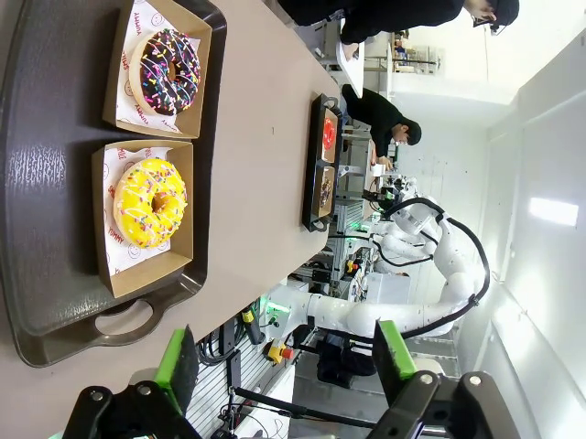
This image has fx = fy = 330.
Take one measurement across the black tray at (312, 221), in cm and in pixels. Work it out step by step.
Actual size: about 41.7 cm
Edge pixels: (317, 229), (328, 97)
Size in pixels = sqrt((328 - 317)^2 + (229 - 97)^2) = 132 px
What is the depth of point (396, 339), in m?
0.12
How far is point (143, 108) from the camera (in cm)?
29.8
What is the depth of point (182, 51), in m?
0.30
